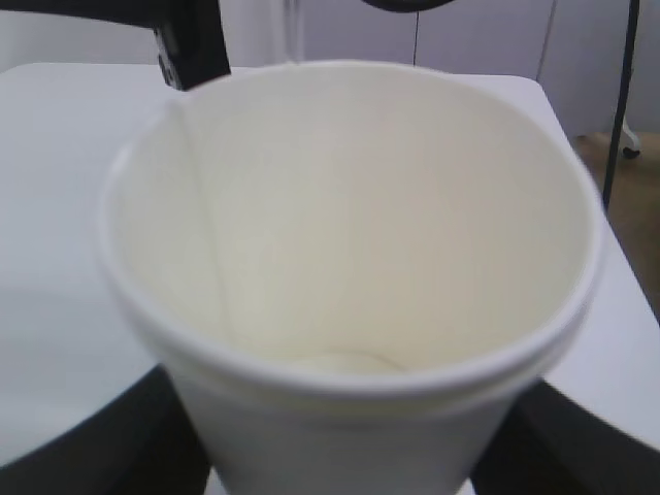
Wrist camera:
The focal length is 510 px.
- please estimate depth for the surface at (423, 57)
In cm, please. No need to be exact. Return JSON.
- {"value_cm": 135}
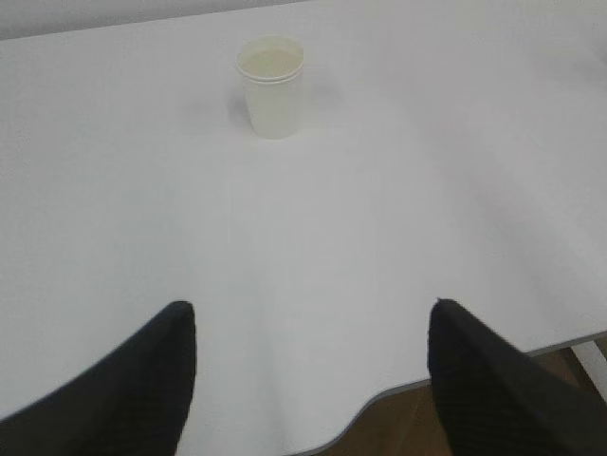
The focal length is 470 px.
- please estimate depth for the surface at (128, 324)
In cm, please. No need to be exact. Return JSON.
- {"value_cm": 35}
